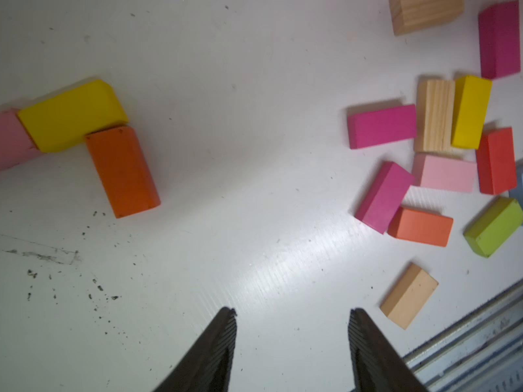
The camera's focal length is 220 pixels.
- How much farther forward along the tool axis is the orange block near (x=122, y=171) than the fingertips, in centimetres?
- The orange block near (x=122, y=171) is 9.0 cm ahead.
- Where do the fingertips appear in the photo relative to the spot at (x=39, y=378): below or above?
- In the photo, the fingertips are above the spot at (x=39, y=378).
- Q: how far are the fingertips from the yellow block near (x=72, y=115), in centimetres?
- Approximately 19.4 cm.
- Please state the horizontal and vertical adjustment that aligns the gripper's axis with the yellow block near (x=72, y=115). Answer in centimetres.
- The gripper should go 15.4 cm left and 6.5 cm up.
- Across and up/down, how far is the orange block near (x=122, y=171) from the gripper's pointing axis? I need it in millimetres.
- The sideways and vertical offset from the gripper's axis to the orange block near (x=122, y=171) is 127 mm left and 29 mm up.
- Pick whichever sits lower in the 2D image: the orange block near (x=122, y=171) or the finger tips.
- The finger tips are lower in the 2D image.
